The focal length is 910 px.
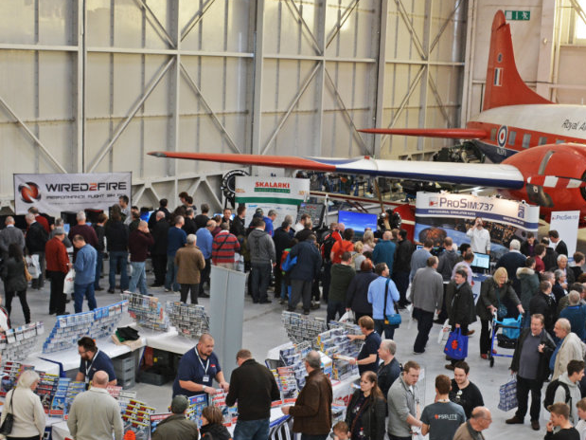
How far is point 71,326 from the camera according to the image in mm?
11159

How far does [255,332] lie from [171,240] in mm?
2823

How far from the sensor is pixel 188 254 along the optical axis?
15087 millimetres

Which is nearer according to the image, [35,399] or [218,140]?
[35,399]

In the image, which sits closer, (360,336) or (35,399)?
(35,399)

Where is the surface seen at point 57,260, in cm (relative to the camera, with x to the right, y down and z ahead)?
(-374, 64, 1461)

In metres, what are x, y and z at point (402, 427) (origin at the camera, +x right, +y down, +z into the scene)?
(1.07, 2.01, 8.77)

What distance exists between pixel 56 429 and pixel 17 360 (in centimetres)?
180

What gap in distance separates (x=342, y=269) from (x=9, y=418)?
22.3ft

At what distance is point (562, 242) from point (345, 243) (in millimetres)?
4679

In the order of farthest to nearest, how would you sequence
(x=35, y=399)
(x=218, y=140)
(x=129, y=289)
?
(x=218, y=140) → (x=129, y=289) → (x=35, y=399)

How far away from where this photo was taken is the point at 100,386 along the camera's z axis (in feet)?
26.7

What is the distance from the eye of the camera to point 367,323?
10508mm

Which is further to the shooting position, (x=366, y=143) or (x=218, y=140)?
(x=366, y=143)

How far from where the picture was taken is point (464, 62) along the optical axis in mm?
33603

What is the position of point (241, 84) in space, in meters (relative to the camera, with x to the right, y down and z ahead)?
(-1.34, -3.56, 24.15)

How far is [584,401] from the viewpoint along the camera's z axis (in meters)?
7.98

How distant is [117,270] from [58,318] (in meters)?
6.09

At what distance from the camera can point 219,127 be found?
2360 cm

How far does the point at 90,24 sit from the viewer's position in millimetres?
19835

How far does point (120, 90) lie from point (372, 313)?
10.0m

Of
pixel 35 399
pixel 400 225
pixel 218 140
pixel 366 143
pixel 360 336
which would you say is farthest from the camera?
pixel 366 143

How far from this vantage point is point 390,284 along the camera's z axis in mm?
13059
